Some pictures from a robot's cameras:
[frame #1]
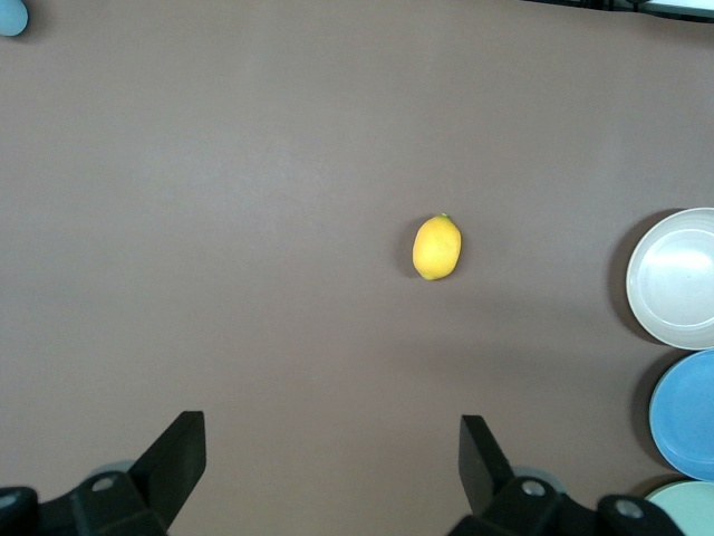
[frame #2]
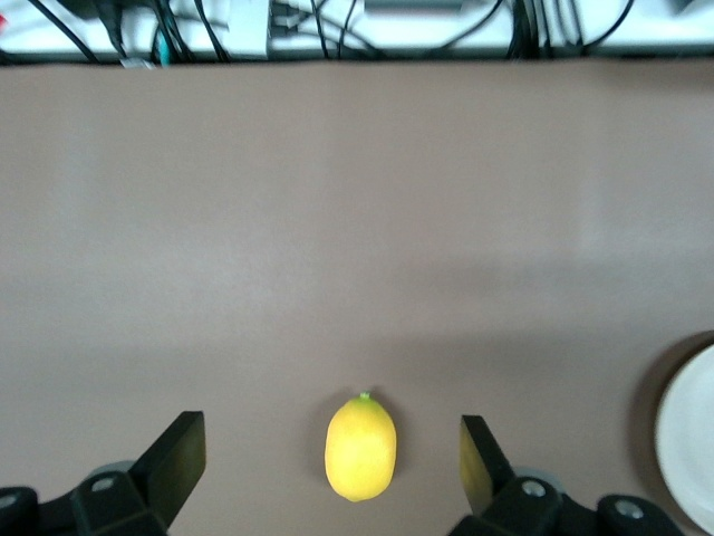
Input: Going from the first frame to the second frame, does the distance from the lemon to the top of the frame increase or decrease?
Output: Increase
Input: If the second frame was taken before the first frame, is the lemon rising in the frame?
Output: Yes
